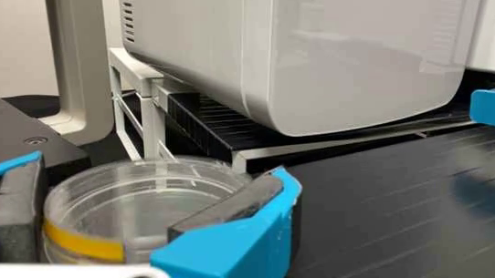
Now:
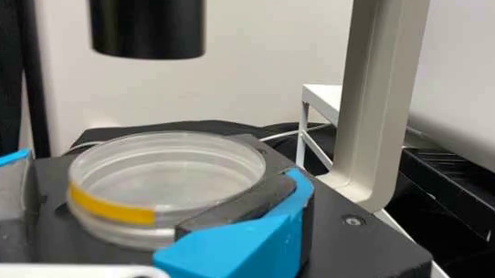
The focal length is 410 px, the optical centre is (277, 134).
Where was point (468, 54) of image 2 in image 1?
[181, 4]
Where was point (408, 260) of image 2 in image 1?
[63, 159]
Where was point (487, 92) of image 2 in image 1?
[195, 35]
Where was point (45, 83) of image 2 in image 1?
out of view
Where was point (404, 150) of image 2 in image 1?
[168, 96]
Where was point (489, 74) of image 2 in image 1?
[193, 20]
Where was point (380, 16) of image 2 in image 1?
out of view
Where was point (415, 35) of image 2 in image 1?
out of view
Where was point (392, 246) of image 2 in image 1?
[57, 152]
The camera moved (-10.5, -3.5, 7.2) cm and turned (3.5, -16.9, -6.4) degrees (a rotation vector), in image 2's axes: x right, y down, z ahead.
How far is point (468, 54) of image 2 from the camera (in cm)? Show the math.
Match in image 1: (181, 4)
Lens distortion: small
Without the rotation = (181, 4) rotated by (-3.5, 16.9, 6.4) degrees = (317, 31)
Parallax in x = 317 - 468 = -151 px
Pixels from centre = 317 - 277 = 40 px
Depth = (focal length · move right - pixels from centre · move ahead) / parallax = (410 · (-10.5) - 40 · 7.2) / (-151) = (-4305 - 288) / (-151) = -4593 / (-151) = 30.4 cm
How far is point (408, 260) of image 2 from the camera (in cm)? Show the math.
Match in image 1: (63, 159)
Lens distortion: small
Without the rotation = (63, 159) rotated by (-3.5, 16.9, 6.4) degrees = (197, 165)
Parallax in x = 197 - 408 = -211 px
Pixels from centre = 197 - 277 = -80 px
Depth = (focal length · move right - pixels from centre · move ahead) / parallax = (410 · (-10.5) - (-80) · 7.2) / (-211) = (-4305 - (-576)) / (-211) = -3729 / (-211) = 17.7 cm
